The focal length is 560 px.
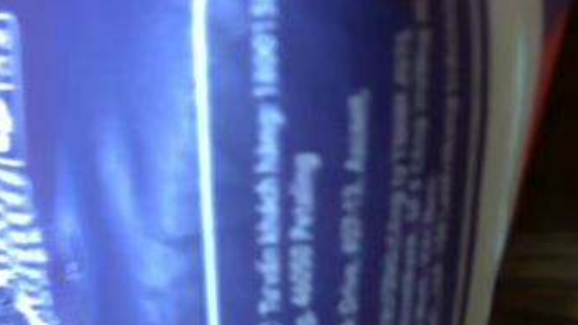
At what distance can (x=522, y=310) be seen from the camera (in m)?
0.086

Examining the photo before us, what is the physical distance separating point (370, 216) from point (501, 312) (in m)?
0.051

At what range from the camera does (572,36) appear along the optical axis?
6.9 cm

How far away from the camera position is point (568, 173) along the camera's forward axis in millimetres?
74

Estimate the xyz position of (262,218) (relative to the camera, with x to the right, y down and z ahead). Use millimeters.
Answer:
(-2, 5, 49)

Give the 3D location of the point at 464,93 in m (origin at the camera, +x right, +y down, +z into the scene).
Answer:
(0.016, -0.006, 0.050)

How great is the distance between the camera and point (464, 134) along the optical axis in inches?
2.01

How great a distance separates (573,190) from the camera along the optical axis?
2.92 inches

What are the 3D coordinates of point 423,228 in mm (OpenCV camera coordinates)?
(13, 6, 52)

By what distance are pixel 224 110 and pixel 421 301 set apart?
27 mm

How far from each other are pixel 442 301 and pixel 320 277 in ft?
0.047

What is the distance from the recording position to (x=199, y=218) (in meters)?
0.050

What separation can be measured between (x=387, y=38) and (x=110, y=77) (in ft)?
0.086

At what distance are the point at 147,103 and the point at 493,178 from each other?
34 millimetres

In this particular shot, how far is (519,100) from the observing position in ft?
0.181

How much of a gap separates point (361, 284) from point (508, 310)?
4.8 cm

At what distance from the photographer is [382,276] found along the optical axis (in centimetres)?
5.2

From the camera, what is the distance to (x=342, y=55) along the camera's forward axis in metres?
0.045
